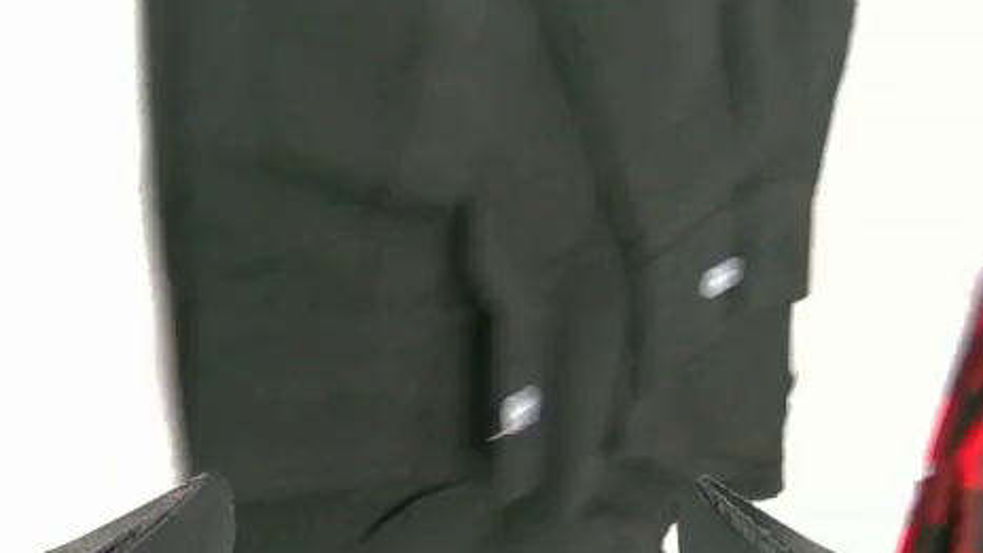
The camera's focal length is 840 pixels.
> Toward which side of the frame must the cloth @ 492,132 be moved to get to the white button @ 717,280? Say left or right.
Right.
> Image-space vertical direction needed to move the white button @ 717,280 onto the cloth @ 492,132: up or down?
Up.
